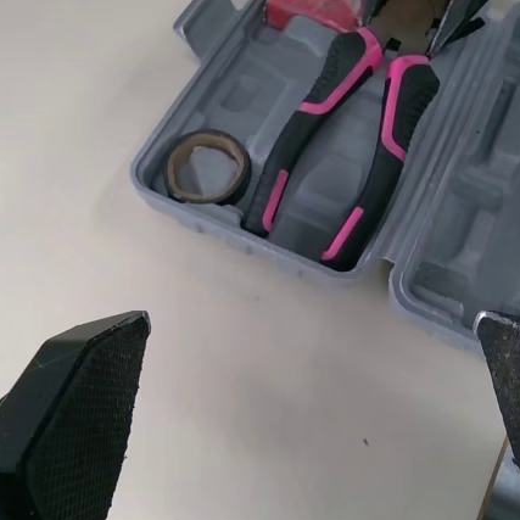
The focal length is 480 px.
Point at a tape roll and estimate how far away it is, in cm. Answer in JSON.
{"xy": [222, 141], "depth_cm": 23.2}
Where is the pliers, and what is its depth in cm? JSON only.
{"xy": [354, 59], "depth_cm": 20.5}
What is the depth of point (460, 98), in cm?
23.5
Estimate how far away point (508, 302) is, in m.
0.210
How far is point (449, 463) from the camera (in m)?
0.191
